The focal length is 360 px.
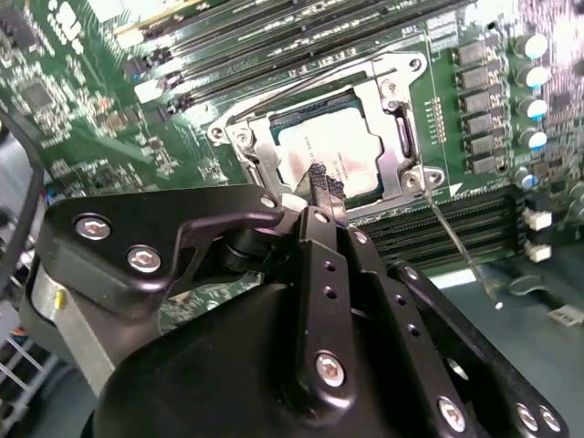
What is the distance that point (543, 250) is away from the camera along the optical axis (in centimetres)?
17.9

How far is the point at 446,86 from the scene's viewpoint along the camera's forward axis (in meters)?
0.16

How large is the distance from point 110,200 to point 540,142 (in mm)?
174

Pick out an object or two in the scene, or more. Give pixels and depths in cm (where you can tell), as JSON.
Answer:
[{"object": "cpu", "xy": [319, 140], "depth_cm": 16.6}, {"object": "thin wire lever", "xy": [461, 251]}]

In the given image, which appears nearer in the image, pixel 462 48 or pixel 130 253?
pixel 130 253

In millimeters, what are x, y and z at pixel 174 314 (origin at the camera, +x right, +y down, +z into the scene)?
(-76, 64, 239)

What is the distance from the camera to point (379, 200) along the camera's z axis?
18.2 cm

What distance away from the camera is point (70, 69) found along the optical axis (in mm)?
162

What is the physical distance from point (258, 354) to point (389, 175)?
0.414 feet

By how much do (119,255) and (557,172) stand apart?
197mm

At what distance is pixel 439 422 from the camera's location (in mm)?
61

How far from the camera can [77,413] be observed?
0.22m

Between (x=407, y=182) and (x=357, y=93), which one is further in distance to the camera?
(x=407, y=182)

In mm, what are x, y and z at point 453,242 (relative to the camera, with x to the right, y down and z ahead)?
(89, 14, 197)

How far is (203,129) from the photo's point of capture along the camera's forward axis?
173 mm

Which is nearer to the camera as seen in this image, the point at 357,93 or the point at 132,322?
the point at 132,322

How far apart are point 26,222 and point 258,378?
153 mm

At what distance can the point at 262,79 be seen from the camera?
6.24 inches
